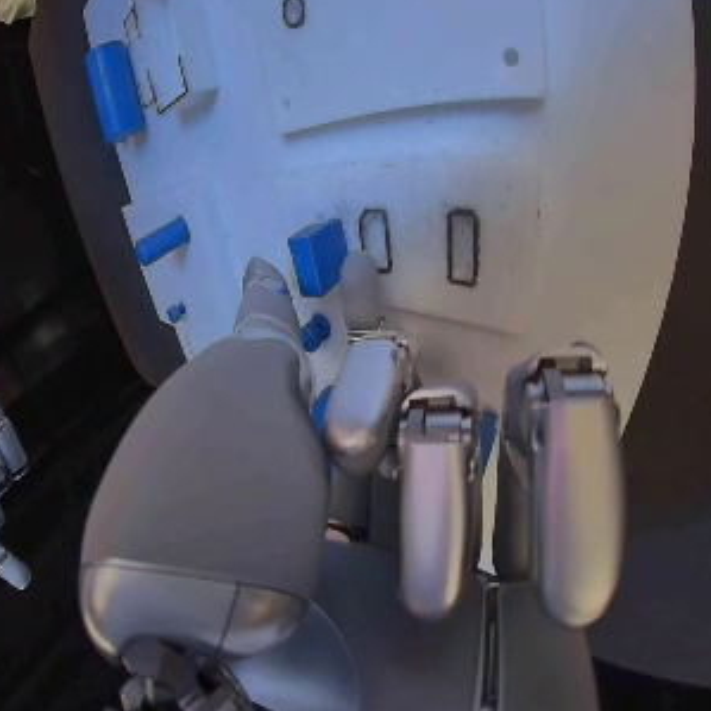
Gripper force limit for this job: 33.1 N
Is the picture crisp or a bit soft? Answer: A bit soft
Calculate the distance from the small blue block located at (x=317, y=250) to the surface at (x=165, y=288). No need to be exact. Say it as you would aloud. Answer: twenty centimetres
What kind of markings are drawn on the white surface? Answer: Dark outlines of shapes
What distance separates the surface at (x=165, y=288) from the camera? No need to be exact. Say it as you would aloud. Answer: twenty-five centimetres
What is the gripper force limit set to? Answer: The gripper force limit is 33.1 N.
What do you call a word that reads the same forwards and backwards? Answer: A palindrome
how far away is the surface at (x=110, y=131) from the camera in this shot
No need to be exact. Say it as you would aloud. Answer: sixteen centimetres
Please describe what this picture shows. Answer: A grey robotic hand reaches over a white surface with several blue objects and dark outlined shapes on it.
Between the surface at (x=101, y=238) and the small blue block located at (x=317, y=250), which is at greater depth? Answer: the surface at (x=101, y=238)
